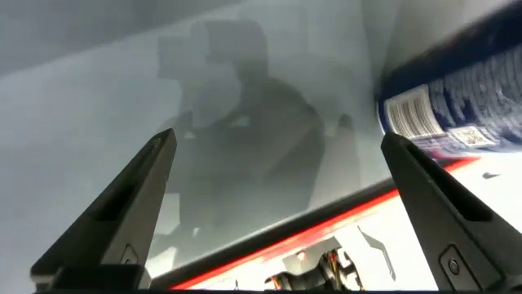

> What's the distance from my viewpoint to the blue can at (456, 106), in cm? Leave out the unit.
11.4
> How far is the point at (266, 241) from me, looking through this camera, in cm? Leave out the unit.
14.7
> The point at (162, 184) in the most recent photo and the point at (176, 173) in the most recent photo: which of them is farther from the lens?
point at (176, 173) in the most recent photo
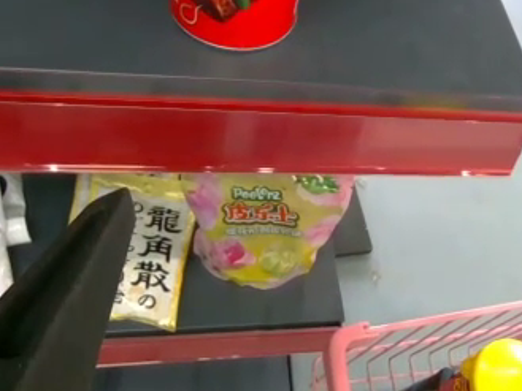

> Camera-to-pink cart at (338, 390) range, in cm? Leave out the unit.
38.5
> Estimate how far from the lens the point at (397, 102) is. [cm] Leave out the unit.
26.0
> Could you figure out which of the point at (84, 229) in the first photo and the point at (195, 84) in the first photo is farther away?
point at (195, 84) in the first photo
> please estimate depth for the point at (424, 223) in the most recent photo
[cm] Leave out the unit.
136.5
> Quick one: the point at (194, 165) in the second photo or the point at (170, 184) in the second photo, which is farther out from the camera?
point at (170, 184) in the second photo
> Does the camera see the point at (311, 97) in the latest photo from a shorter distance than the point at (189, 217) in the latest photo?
Yes.
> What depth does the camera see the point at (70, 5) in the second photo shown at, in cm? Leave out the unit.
26.1
